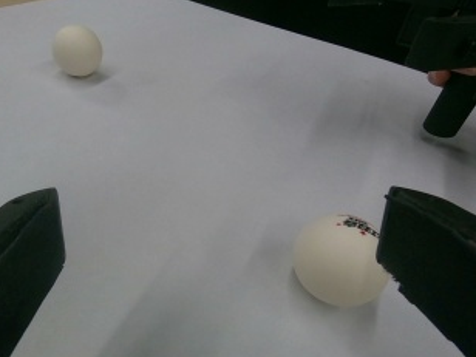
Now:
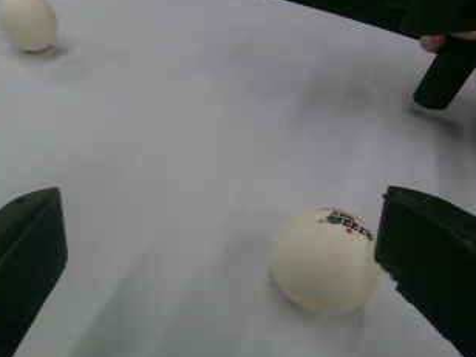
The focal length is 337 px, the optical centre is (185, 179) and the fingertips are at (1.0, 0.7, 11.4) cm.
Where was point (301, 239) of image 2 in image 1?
[321, 240]
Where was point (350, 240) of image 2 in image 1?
[363, 241]
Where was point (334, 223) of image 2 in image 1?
[350, 226]
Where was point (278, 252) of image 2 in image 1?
[300, 252]
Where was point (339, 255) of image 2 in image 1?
[354, 254]
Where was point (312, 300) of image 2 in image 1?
[332, 295]
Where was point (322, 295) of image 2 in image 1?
[340, 289]
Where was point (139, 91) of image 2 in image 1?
[173, 113]
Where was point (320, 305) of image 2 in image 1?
[339, 299]
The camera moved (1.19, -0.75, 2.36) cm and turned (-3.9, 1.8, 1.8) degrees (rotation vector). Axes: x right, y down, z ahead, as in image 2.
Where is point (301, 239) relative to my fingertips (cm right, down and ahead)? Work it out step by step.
In image 1: (321, 240)
Lens distortion: small
With the camera's turn undone = (321, 240) rotated by (3.9, -1.8, -1.8) degrees = (309, 212)
Shift in y = 212 - 239 = -27 px
Pixels from centre = 212 - 179 = 33 px
Depth = (focal length · move down - pixels from centre · move ahead) / shift = (337 · (-0.75) - 33 · 2.36) / (-27) = (-252.75 - 77.88) / (-27) = -330.63 / (-27) = 12.2 cm
Right of the camera = (x - centre x) · depth / focal length = (301 - 185) · 12.2 / 337 = 4.2 cm
Down from the camera = (y - centre y) · depth / focal length = (239 - 179) · 12.2 / 337 = 2.2 cm
From the fingertips = (right, down, depth) - fingertips = (4.2, 2.2, 12.2) - (1.0, 0.7, 11.4) = (3.2, 1.5, 0.8) cm
Between the fingers? maybe
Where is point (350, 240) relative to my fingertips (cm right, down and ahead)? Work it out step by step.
In image 1: (363, 241)
Lens distortion: small
With the camera's turn undone = (363, 241) rotated by (3.9, -1.8, -1.8) degrees = (350, 211)
Shift in y = 211 - 240 = -29 px
Pixels from centre = 211 - 179 = 32 px
Depth = (focal length · move down - pixels from centre · move ahead) / shift = (337 · (-0.75) - 32 · 2.36) / (-29) = (-252.75 - 75.52) / (-29) = -328.27 / (-29) = 11.3 cm
Right of the camera = (x - centre x) · depth / focal length = (350 - 185) · 11.3 / 337 = 5.5 cm
Down from the camera = (y - centre y) · depth / focal length = (240 - 179) · 11.3 / 337 = 2.0 cm
From the fingertips = (right, down, depth) - fingertips = (5.5, 2.0, 11.3) - (1.0, 0.7, 11.4) = (4.5, 1.3, -0.1) cm
Between the fingers? maybe
